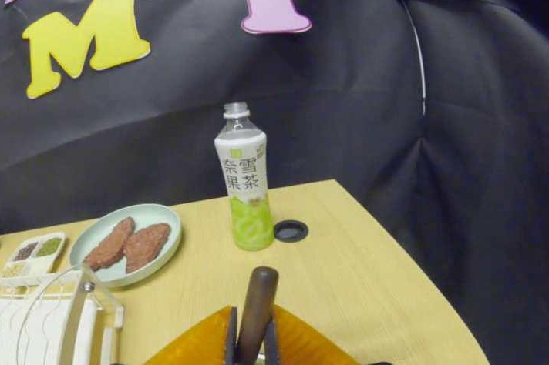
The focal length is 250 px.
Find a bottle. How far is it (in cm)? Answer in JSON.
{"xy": [242, 140], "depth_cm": 25.2}
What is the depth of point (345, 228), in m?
0.37
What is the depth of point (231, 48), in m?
0.42
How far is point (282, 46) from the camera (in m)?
0.43
